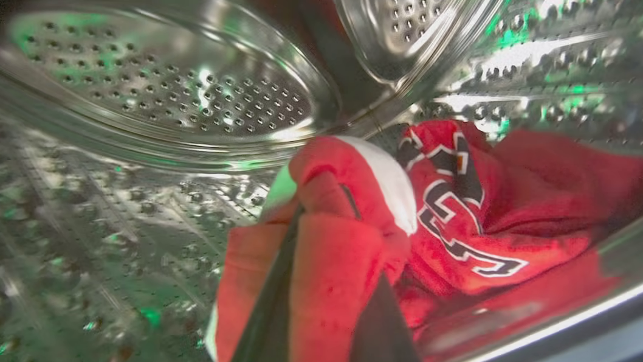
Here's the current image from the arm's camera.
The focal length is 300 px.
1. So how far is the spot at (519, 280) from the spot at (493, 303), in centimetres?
2.2 centimetres.
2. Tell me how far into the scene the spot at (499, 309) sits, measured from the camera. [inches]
6.7 inches.
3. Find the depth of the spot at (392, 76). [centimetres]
36.5 centimetres.
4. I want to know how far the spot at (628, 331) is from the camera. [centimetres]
12.6 centimetres.
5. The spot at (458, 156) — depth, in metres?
0.194 metres.
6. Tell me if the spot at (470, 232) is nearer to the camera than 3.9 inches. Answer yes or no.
No.
